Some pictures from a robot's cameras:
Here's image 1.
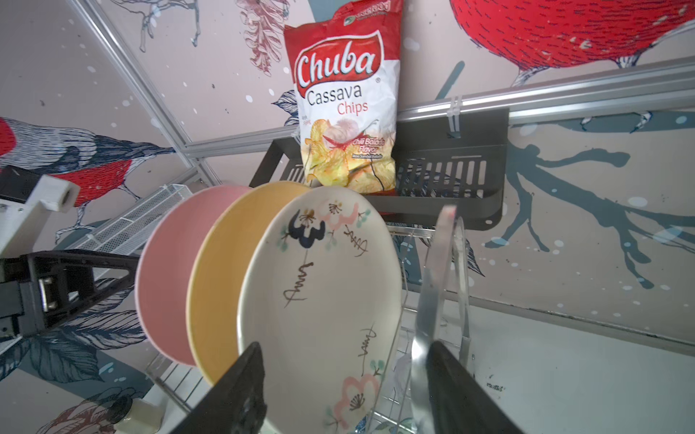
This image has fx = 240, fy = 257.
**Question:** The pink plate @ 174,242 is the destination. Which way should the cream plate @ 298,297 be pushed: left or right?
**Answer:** Left

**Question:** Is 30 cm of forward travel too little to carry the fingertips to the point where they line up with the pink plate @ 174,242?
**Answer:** No

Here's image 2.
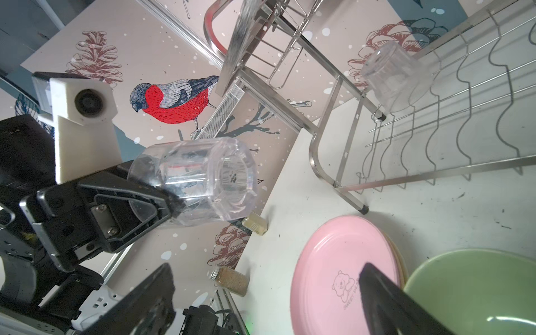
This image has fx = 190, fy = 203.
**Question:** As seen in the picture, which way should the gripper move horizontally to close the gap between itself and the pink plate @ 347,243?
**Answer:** Right

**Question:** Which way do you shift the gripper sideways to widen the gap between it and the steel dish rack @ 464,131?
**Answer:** Left

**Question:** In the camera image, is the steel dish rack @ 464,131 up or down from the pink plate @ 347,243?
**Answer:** Up

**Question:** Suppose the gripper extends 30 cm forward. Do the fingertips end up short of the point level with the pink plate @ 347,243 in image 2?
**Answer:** No

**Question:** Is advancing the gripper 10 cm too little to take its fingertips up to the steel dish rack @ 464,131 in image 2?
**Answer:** Yes

